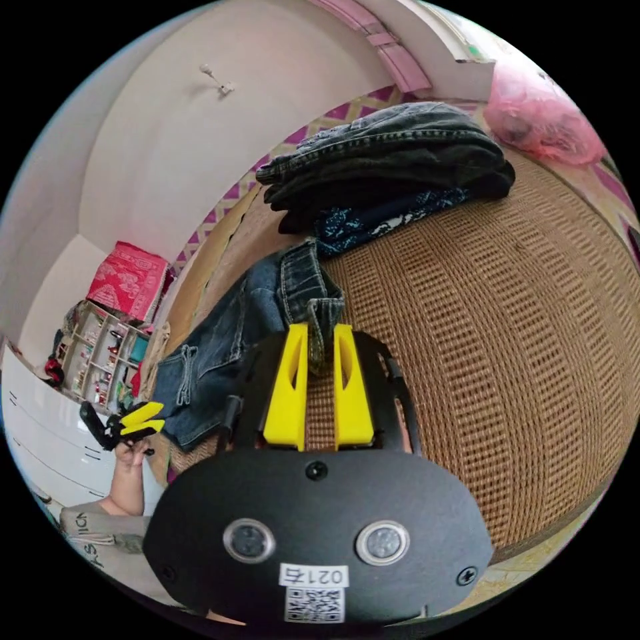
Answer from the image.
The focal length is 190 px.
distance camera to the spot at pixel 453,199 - 26 centimeters
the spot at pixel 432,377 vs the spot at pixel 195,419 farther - the spot at pixel 195,419
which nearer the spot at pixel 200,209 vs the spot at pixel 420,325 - the spot at pixel 420,325
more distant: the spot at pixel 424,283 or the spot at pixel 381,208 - the spot at pixel 381,208
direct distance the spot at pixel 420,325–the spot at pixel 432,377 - 7 centimeters
